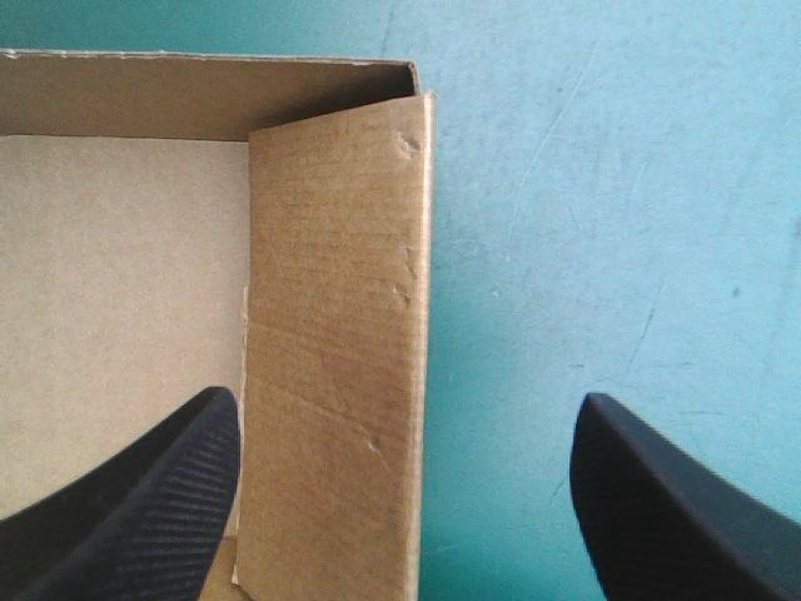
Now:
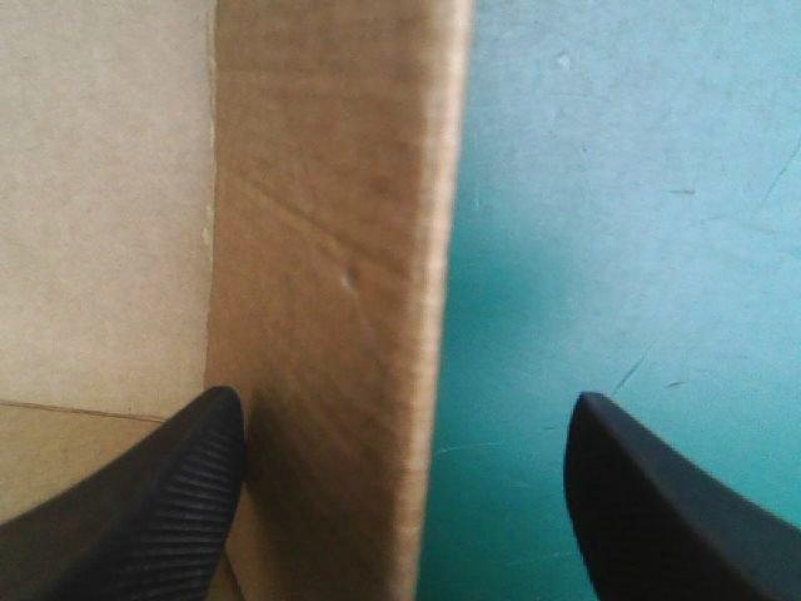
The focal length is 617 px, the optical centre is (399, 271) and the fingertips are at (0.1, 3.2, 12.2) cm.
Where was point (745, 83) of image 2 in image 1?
[605, 300]
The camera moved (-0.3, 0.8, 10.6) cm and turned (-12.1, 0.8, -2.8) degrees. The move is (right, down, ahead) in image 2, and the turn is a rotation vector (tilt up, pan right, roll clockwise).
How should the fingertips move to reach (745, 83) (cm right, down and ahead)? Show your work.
Match in image 1: (605, 300)
Lens distortion: small
With the camera's turn undone = (605, 300) rotated by (12.1, -0.8, 2.8) degrees = (599, 179)
Shift in x = 599 - 745 = -146 px
Pixels from centre = 599 - 399 = 200 px
Depth = (focal length * move right - pixels from centre * move ahead) / shift = (617 * (-0.3) - 200 * 10.6) / (-146) = (-185.1 - 2120) / (-146) = -2305.1 / (-146) = 15.8 cm
Right of the camera = (x - centre x) * depth / focal length = (745 - 399) * 15.8 / 617 = 8.9 cm
Down from the camera = (y - centre y) * depth / focal length = (83 - 271) * 15.8 / 617 = -4.8 cm
Offset = (right, down, depth) - fingertips = (8.9, -4.8, 15.8) - (0.1, 3.2, 12.2) = (8.8, -8.0, 3.6) cm
If I closed now, would that point be between the fingertips? no
